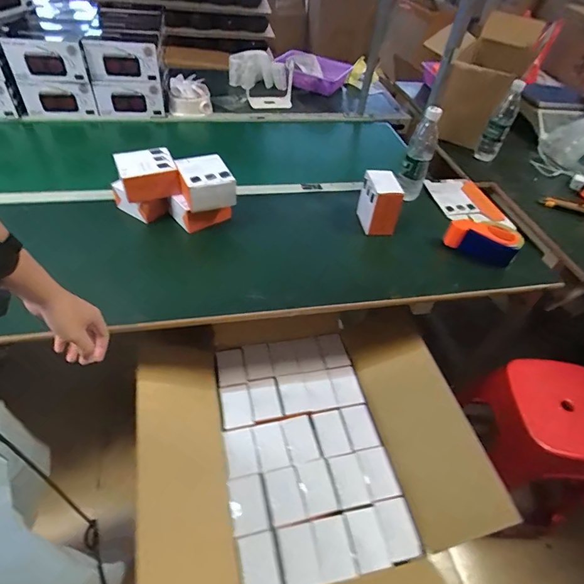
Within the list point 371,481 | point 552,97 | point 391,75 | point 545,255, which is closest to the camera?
point 371,481

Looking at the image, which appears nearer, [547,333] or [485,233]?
[485,233]

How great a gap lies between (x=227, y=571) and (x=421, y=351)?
21.93 inches

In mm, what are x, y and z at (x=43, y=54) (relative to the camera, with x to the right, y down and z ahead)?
(-649, -622, 1028)

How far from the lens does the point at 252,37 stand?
178.6cm

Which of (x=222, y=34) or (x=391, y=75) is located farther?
(x=391, y=75)

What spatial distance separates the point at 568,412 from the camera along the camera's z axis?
95.3 centimetres

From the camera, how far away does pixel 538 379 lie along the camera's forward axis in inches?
40.16

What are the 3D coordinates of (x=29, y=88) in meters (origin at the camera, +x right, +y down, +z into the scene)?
(-0.715, -0.553, 1.069)

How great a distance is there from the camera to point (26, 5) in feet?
3.676

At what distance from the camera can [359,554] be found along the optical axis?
686 millimetres

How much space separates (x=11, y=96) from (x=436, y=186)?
1.182 metres

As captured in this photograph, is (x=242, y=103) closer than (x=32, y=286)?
No

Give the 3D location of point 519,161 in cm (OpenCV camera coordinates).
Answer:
(72.2, -41.3, 124.6)

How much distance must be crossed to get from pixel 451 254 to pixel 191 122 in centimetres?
91.0

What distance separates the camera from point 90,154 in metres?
1.214

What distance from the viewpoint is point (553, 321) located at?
1392mm

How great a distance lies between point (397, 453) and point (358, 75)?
1.251 meters

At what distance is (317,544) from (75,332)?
545mm

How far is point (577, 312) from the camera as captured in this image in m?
1.326

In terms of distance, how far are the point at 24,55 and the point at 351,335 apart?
1112mm

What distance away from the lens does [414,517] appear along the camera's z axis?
0.724m

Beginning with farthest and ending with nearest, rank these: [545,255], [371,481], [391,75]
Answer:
1. [391,75]
2. [545,255]
3. [371,481]
